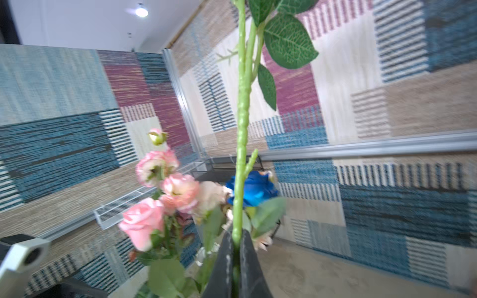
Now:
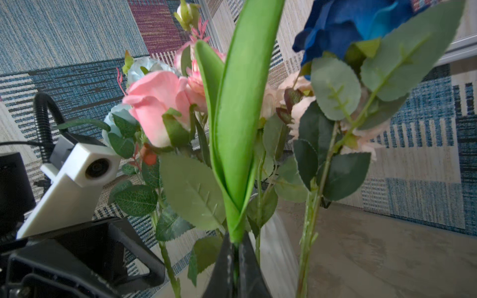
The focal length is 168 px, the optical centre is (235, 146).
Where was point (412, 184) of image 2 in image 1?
[322, 225]
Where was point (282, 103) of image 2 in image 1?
[223, 200]
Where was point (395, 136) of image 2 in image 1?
[309, 191]
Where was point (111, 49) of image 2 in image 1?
[81, 105]
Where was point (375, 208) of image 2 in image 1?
[303, 243]
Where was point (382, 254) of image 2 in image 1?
[302, 282]
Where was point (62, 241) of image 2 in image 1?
out of view
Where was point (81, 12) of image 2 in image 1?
[53, 72]
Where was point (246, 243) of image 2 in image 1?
on the gripper
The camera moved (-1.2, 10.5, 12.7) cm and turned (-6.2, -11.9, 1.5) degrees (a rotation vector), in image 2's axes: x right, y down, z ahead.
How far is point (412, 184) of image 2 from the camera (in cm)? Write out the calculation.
Same point in image 1: (322, 225)
Lens distortion: small, but non-square pixels can throw off triangulation
Depth: about 43.4 cm
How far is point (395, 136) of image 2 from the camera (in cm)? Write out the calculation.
Same point in image 1: (309, 191)
Lens distortion: small
Corrected for the turn = (309, 191) rotated by (6.2, 11.9, -1.5) degrees = (354, 174)
Disparity in x = 354 - 395 = -41 px
Pixels from centre = 354 - 235 = 119 px
Depth = (focal length * move right - pixels from centre * move ahead) / disparity = (168 * (-1.2) - 119 * 12.7) / (-41) = (-201.6 - 1511.3) / (-41) = -1712.9 / (-41) = 41.8 cm
